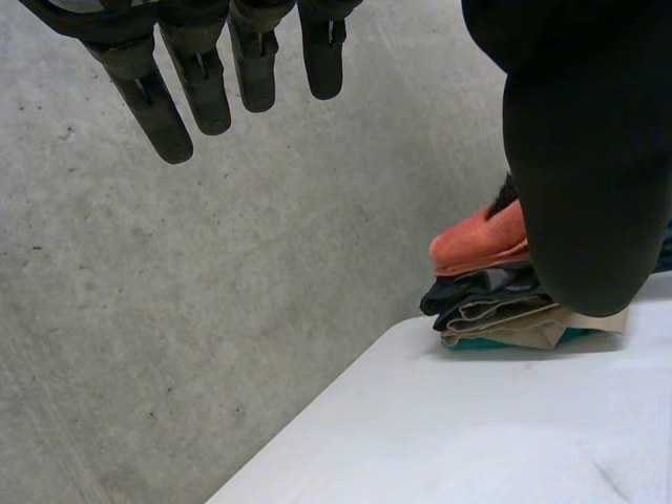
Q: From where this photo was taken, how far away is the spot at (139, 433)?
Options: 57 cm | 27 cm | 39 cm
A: 57 cm
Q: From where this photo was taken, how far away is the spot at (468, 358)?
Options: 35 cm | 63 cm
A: 63 cm
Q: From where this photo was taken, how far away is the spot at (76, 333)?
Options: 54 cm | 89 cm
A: 54 cm
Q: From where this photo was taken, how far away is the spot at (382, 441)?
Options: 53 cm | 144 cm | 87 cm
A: 53 cm
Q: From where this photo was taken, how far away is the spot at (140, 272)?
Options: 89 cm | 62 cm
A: 62 cm
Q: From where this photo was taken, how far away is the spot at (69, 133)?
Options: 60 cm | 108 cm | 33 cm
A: 60 cm
